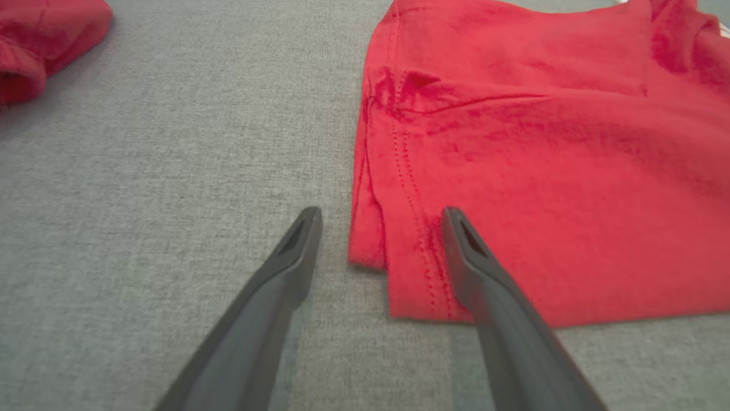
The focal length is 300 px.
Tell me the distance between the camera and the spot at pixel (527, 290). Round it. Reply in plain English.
From the viewpoint of this photo, the spot at pixel (527, 290) is 10 cm away.
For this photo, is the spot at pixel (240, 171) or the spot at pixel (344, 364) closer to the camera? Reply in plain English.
Between the spot at pixel (240, 171) and the spot at pixel (344, 364), the one closer to the camera is the spot at pixel (344, 364).
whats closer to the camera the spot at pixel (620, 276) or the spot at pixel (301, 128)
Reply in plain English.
Looking at the spot at pixel (620, 276) and the spot at pixel (301, 128), what sits nearer the lens is the spot at pixel (620, 276).
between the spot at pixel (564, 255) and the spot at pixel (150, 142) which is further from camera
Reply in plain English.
Between the spot at pixel (564, 255) and the spot at pixel (150, 142), the greater distance from the camera belongs to the spot at pixel (150, 142).
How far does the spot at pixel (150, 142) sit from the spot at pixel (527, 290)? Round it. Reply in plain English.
The spot at pixel (527, 290) and the spot at pixel (150, 142) are 16 cm apart.
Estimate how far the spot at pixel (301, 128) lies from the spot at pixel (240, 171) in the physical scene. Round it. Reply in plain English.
Measured point to point, the spot at pixel (240, 171) and the spot at pixel (301, 128) are 3 cm apart.
